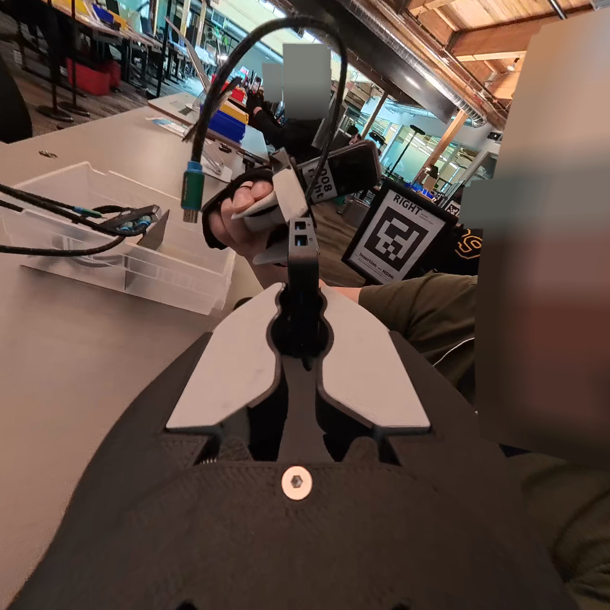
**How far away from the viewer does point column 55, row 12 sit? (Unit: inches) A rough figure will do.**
97

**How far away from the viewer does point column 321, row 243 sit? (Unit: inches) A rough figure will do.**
125

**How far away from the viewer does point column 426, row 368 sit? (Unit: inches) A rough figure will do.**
3

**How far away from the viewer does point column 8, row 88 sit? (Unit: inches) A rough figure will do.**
31

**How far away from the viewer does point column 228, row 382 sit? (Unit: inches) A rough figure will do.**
3

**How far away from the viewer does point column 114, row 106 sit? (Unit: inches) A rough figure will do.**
130

